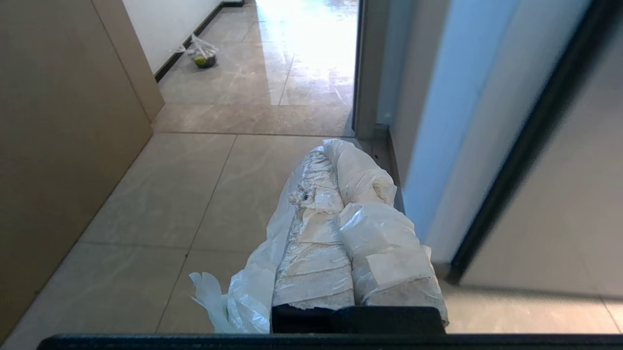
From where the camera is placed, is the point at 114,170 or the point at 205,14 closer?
the point at 114,170

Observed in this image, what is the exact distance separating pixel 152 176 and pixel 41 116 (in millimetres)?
431

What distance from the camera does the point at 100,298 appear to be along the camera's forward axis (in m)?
0.938

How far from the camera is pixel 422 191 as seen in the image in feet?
2.894

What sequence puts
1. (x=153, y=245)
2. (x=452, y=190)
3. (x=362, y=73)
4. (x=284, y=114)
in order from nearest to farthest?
(x=452, y=190) < (x=153, y=245) < (x=362, y=73) < (x=284, y=114)

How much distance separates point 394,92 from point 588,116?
80.0 centimetres

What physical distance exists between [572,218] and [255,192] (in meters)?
0.950

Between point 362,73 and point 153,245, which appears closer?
point 153,245

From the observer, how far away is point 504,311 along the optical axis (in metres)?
0.890

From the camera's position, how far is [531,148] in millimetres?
576

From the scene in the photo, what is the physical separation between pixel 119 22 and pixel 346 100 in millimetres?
1076

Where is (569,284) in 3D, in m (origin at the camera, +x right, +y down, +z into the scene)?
(0.733, 0.302, 0.883)

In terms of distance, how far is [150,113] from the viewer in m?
1.548

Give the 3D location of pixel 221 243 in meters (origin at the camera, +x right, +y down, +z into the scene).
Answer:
(-0.302, 0.222, 1.056)

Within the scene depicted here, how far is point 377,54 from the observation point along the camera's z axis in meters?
1.153

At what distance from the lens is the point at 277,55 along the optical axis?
2.080 metres

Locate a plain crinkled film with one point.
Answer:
(243, 292)

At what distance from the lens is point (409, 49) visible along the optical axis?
1058mm
